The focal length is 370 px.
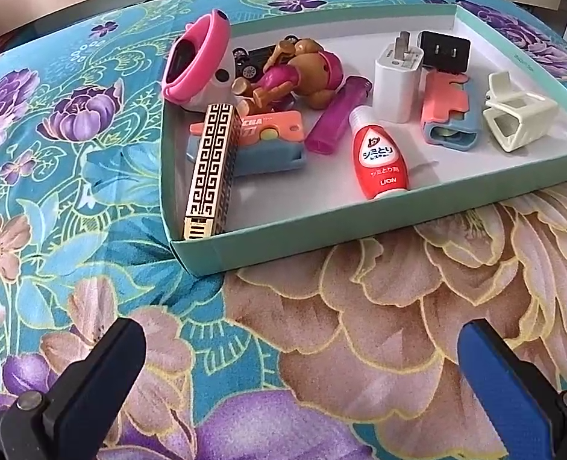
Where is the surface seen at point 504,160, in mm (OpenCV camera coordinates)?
(145, -45, 208)

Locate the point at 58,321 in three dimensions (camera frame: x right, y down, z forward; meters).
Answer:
(-0.122, 0.050, 0.169)

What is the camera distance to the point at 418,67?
0.20m

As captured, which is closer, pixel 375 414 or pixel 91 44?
pixel 375 414

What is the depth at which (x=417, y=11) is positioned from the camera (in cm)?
30.9

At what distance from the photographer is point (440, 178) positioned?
0.670 feet

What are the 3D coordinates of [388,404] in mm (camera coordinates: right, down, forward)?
(43, 74, 138)

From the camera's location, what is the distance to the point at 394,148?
7.64 inches

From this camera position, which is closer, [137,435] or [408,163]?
[137,435]

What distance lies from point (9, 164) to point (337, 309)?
0.29m

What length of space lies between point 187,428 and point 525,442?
0.13 m

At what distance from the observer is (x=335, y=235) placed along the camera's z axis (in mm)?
179

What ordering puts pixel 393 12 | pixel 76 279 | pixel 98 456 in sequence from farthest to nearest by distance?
pixel 393 12, pixel 76 279, pixel 98 456

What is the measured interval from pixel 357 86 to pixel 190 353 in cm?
20.5

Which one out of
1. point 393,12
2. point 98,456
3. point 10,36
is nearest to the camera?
point 98,456

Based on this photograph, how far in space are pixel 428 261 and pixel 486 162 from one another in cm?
8.8

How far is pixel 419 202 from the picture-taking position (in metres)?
0.17

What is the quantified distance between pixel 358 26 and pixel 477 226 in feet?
0.79

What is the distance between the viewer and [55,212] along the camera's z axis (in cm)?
21.6

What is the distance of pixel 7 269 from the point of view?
0.19 meters

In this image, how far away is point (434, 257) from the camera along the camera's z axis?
6.91 inches

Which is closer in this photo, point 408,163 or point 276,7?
point 408,163

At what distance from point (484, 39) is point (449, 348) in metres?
0.30
